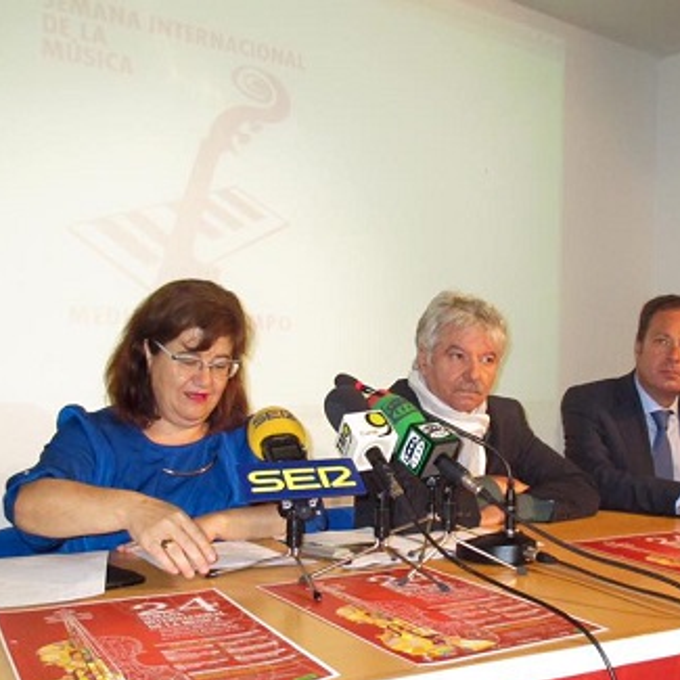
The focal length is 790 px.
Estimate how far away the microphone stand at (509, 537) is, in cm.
133.1
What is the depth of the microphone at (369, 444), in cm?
116.3
